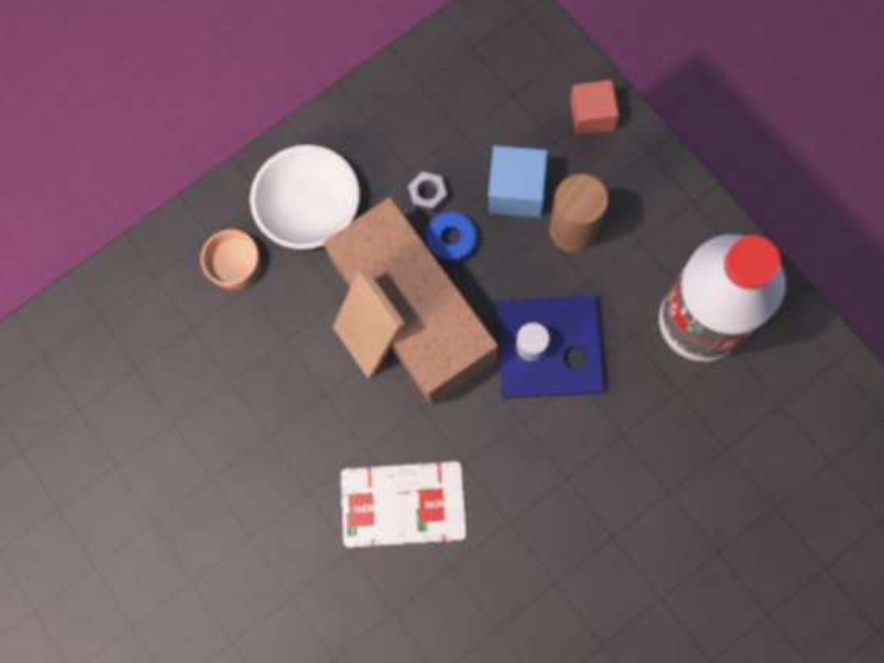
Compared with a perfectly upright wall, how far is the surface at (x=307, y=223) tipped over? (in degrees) 87
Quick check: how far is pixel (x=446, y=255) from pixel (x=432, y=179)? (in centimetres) 6.1
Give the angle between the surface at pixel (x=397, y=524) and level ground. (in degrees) 0
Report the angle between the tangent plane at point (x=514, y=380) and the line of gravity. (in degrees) 90
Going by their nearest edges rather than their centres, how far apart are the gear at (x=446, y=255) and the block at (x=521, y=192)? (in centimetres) 1.7
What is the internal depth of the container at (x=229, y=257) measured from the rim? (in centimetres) 1.5
